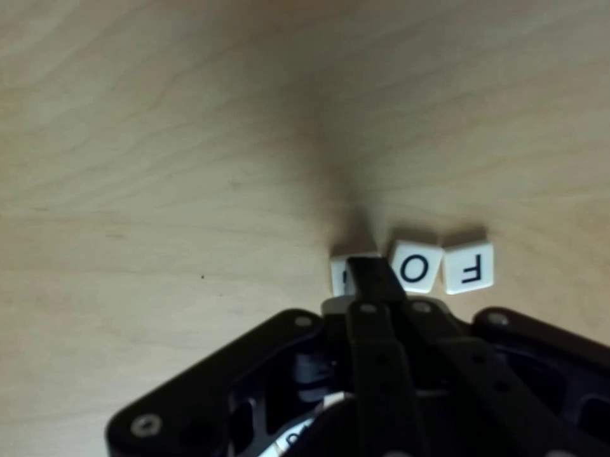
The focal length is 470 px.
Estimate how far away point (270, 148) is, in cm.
15.5
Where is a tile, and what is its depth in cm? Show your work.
Location: (468, 259)
Opposite edges: (443, 272), (493, 263)
Size in the image = sqrt((493 - 443)^2 + (272 - 263)^2) = 51 px
True size: about 1.9 cm
Distance = focal length * true size / size in the image = 470 * 1.9 / 51 = 17.5 cm
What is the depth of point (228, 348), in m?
0.11
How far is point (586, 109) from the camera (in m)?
0.16
